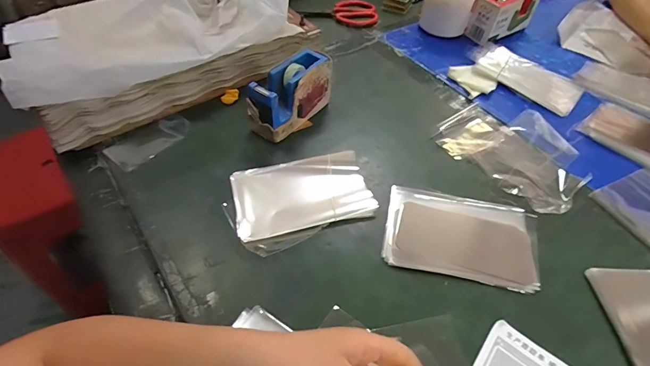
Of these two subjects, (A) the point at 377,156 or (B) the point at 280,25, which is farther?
(B) the point at 280,25

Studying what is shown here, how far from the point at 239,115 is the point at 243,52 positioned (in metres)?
0.10

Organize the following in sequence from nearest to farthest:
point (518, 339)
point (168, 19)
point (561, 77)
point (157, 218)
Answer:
point (518, 339), point (157, 218), point (168, 19), point (561, 77)

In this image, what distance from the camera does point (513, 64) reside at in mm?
660

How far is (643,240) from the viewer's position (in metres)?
0.46

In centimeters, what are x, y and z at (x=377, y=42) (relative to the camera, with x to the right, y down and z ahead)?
(10.3, -27.7, 72.2)

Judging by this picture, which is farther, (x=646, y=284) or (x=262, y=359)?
(x=646, y=284)

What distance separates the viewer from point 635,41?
2.482 ft

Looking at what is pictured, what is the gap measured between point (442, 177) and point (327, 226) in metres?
0.18

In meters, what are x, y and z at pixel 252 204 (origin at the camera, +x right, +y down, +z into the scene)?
(-0.091, 0.026, 0.460)

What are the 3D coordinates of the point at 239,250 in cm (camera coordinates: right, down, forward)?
(-9.9, 7.8, 42.3)

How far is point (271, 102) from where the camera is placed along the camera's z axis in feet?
1.58

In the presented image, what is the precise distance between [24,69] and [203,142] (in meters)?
0.23

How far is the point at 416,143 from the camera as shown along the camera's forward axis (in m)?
0.55

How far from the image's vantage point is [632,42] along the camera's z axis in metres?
0.76

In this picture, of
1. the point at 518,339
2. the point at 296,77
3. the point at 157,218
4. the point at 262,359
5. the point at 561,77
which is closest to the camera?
the point at 262,359

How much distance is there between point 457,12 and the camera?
27.74 inches

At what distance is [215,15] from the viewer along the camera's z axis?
0.60m

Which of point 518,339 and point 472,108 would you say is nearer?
point 518,339

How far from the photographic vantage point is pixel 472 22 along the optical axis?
72.1 cm

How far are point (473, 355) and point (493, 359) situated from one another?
0.02 metres

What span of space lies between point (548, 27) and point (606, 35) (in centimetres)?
11.7

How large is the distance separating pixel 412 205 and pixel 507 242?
118mm
